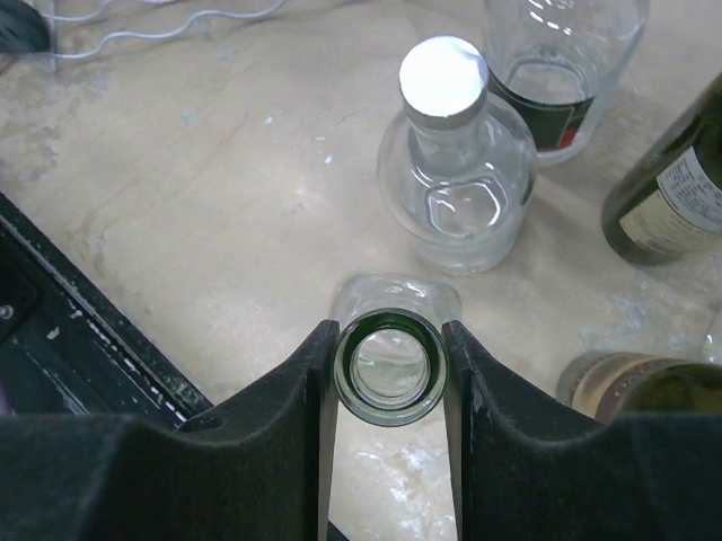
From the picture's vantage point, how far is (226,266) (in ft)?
1.480

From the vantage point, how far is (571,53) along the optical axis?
257 millimetres

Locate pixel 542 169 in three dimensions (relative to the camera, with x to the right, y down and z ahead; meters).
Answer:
(0.149, -0.083, 0.394)

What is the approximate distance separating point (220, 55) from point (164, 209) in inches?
6.16

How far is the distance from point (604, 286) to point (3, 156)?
0.592 m

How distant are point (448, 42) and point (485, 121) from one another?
38mm

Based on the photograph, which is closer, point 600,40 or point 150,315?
point 600,40

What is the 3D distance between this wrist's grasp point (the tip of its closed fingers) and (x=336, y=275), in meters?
0.278

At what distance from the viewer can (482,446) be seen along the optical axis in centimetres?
8.1

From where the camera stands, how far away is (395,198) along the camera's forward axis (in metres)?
0.270

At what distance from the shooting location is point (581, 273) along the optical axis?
376mm

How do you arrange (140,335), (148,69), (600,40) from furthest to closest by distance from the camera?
(148,69) > (140,335) > (600,40)

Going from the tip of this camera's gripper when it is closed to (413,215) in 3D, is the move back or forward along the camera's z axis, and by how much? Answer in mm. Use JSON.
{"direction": "forward", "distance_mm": 117}

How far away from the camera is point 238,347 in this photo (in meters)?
0.438

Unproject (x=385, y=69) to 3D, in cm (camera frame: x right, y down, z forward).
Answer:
(2.2, -17.9, 43.8)

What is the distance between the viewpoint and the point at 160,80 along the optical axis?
493 millimetres

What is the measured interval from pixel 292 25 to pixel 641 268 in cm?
37.6

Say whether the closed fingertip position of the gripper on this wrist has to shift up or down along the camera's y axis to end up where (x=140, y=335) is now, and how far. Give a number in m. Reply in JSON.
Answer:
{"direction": "down", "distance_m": 0.042}

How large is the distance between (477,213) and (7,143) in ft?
1.687

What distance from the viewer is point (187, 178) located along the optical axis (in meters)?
0.472

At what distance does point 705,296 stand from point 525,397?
1.161 feet

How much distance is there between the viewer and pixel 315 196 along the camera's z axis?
439 millimetres

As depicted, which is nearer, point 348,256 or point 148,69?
point 348,256

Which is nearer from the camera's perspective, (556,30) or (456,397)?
(456,397)

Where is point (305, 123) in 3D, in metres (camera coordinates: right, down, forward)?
(-0.050, -0.133, 0.450)

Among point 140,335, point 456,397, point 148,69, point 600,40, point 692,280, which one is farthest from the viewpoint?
point 148,69

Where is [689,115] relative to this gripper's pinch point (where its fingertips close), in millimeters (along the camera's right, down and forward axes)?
(145, -91, 70)
